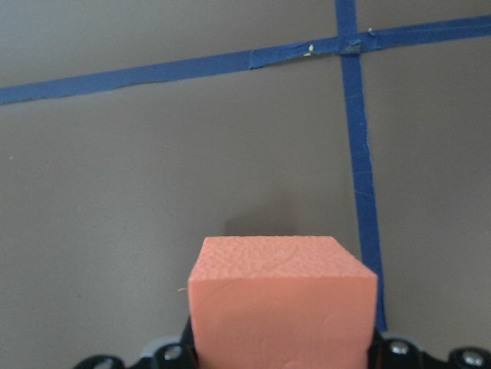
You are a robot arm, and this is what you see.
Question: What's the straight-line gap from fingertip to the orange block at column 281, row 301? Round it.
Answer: 5 centimetres

